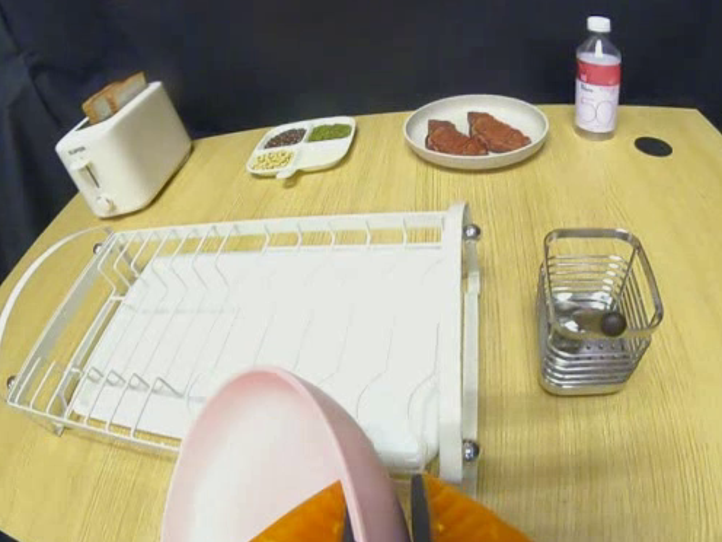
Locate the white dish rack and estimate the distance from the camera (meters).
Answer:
[254,319], 0.413 meters

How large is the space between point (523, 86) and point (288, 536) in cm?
77.7

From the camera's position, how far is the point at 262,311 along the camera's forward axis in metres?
0.42

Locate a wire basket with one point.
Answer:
(597, 312)

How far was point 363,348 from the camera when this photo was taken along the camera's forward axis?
14.33 inches

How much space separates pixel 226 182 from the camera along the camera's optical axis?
0.64 meters

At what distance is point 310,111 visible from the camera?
827mm

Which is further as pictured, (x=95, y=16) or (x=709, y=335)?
(x=95, y=16)

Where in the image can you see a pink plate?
(261,472)

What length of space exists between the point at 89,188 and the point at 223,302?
334 millimetres

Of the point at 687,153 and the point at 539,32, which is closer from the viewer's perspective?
the point at 687,153

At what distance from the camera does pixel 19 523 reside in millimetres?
298

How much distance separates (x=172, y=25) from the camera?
72.0 cm

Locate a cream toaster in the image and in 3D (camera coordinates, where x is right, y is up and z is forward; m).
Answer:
(123, 149), at (-0.320, 0.189, 0.566)

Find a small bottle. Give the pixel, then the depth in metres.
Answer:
(597,79), 0.486 metres

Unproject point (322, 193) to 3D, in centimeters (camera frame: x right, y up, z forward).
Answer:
(-4.7, 10.8, 56.7)

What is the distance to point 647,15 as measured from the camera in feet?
1.72

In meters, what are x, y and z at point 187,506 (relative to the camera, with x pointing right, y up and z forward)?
(-0.093, -0.139, 0.209)

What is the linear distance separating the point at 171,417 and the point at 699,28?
2.960 ft

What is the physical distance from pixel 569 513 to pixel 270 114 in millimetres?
850

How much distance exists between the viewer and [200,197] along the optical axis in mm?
624

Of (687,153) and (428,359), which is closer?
(428,359)
